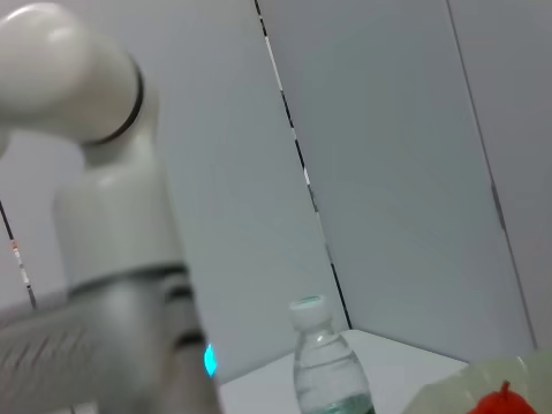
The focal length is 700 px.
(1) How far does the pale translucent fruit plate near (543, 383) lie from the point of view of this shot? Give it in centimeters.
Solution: roughly 62.9 centimeters
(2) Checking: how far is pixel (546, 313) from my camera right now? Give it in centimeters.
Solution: roughly 65.7 centimeters
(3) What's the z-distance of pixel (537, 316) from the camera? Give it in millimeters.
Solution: roughly 671 millimeters
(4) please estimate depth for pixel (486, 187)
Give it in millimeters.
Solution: roughly 678 millimeters
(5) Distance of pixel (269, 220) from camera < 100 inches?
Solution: yes
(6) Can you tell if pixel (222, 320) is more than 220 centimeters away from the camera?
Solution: no
